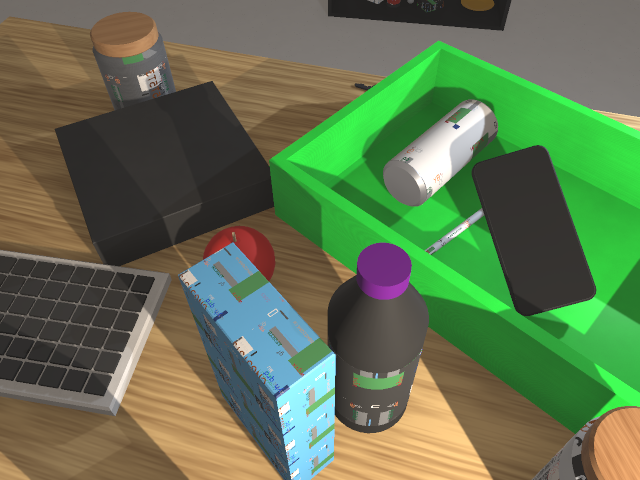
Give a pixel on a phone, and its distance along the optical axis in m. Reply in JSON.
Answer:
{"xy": [533, 231], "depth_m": 0.482}

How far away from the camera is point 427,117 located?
64.9cm

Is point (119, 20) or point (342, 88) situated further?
point (342, 88)

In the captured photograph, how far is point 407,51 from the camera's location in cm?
223.6

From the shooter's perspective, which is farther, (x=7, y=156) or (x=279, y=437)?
(x=7, y=156)

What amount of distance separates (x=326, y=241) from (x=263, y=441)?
19.7 centimetres

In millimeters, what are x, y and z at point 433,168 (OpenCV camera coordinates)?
(108, -68, 531)

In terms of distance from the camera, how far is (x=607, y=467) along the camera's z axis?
28.3 centimetres

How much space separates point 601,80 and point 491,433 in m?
2.057

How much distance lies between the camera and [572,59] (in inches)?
86.06

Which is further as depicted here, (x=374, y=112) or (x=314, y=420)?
(x=374, y=112)

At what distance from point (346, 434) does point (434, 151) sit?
274mm

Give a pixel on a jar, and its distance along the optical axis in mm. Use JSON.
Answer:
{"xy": [131, 58], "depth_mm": 589}

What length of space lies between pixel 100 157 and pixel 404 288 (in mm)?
380

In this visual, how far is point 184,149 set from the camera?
1.846 feet

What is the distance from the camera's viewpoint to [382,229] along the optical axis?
0.451 meters

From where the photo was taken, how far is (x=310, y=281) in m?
0.511

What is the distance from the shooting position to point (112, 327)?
46.8 centimetres

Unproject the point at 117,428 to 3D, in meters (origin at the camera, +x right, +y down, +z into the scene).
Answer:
(-0.155, 0.145, 0.428)
